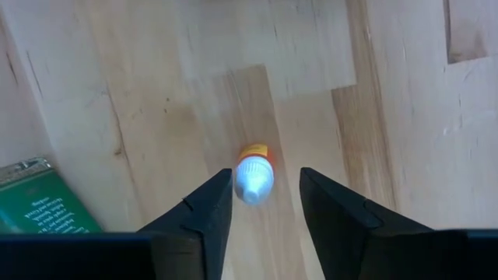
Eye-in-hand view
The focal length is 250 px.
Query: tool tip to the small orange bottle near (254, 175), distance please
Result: 0.9 centimeters
